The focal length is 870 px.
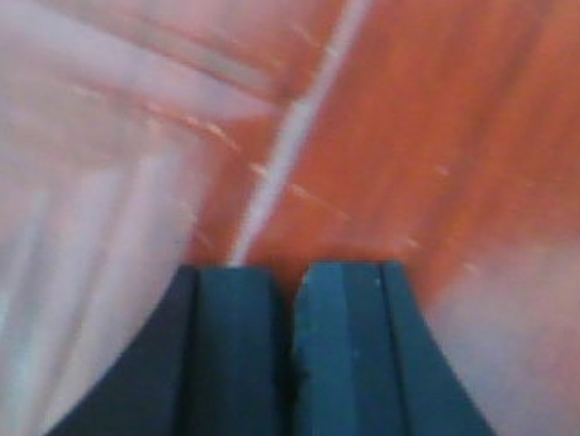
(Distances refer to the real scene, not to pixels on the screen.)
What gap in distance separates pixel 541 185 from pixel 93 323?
0.071 metres

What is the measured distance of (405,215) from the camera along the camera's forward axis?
0.416 ft

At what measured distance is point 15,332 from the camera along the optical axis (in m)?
0.142

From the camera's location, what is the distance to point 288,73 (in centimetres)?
12.1

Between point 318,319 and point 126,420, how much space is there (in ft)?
0.097

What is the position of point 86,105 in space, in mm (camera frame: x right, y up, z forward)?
(-30, 16, 127)

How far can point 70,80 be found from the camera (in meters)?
0.125

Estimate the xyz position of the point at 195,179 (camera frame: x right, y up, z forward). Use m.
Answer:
(-0.014, 0.006, 0.128)

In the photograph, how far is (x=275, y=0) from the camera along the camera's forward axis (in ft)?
0.379

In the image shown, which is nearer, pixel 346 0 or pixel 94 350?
pixel 346 0

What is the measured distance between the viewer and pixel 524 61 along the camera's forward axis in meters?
0.121

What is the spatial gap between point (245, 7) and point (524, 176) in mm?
46

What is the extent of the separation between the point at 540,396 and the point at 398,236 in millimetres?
32

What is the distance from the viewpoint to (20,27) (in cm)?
12.2

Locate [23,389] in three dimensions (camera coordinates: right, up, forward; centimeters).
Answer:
(-4.2, -2.7, 14.5)

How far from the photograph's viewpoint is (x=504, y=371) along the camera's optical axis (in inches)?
5.26

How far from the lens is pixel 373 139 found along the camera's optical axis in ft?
0.406

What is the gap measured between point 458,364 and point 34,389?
6.6cm

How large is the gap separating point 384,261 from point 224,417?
3.5 centimetres
